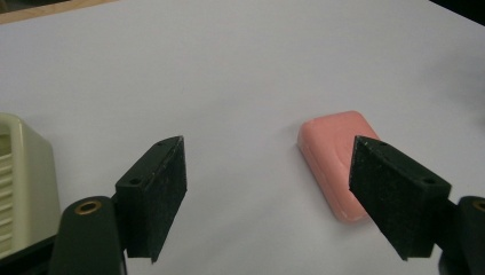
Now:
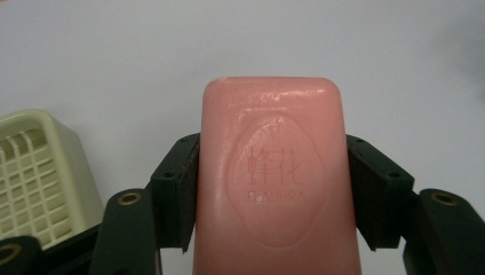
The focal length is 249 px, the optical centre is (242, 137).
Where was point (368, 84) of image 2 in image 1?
[362, 111]
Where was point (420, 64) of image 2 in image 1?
[415, 95]
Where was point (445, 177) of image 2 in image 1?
hidden
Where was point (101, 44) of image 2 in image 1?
[94, 61]
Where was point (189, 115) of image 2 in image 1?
[172, 132]
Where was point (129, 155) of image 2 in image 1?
[102, 170]
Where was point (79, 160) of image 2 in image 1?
[44, 171]
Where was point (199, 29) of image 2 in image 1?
[193, 53]
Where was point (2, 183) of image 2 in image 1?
out of view
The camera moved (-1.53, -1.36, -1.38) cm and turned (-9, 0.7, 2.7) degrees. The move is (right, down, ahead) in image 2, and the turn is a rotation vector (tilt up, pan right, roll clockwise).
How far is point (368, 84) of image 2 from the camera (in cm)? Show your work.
In image 1: (362, 111)
Lens distortion: small
With the camera's turn undone = (362, 111) rotated by (9, -0.7, -2.7) degrees = (360, 65)
Shift in y = 65 - 84 = -19 px
Pixels from centre = 65 - 137 = -72 px
Depth = (focal length * move down - pixels from centre * move ahead) / shift = (249 * (-1.36) - (-72) * (-1.38)) / (-19) = (-338.64 - 99.36) / (-19) = -438 / (-19) = 23.1 cm
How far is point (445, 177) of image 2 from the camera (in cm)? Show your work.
In image 1: hidden, so can't triangulate
Depth by eye: about 20.2 cm
